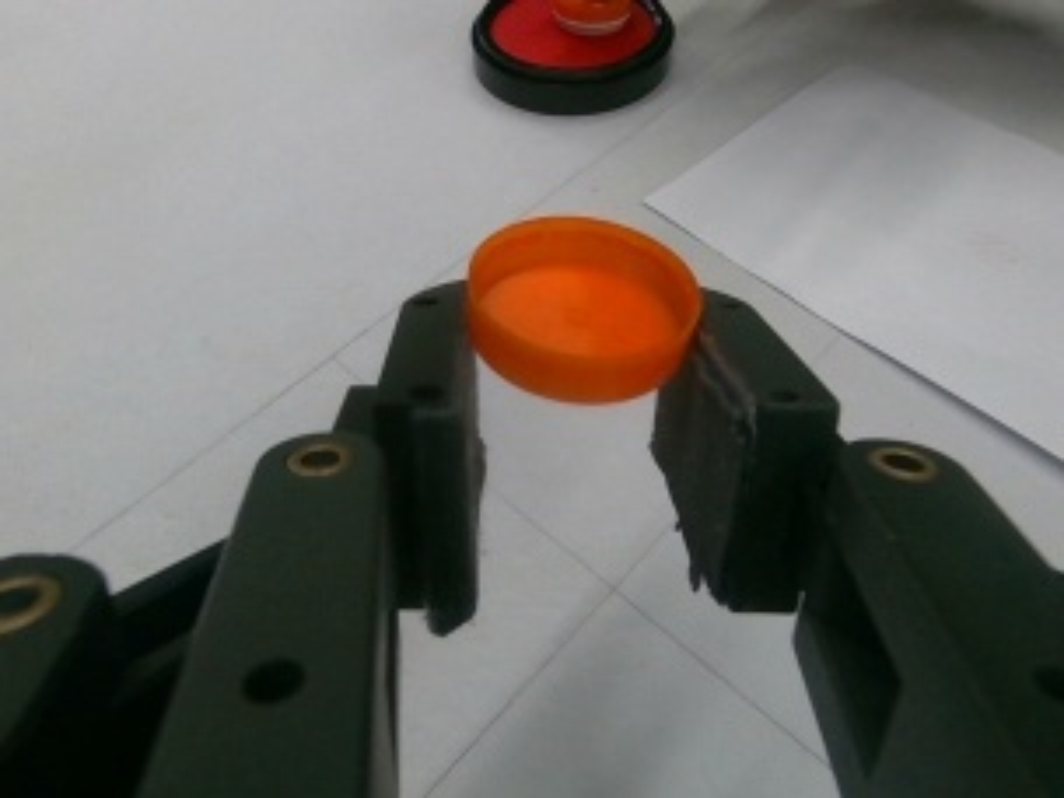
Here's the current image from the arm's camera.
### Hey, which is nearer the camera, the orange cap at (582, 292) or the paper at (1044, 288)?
That would be the orange cap.

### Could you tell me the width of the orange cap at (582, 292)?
Roughly 33 millimetres.

